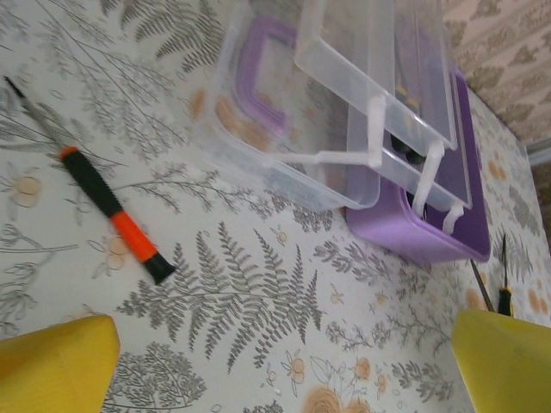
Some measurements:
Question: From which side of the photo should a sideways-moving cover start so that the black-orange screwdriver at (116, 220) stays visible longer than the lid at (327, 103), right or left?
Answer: Right

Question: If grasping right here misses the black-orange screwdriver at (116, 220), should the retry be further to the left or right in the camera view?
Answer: Left

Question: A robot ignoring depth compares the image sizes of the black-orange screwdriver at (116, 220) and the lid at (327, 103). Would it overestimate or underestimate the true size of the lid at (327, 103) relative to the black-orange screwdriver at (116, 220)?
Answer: Underestimate

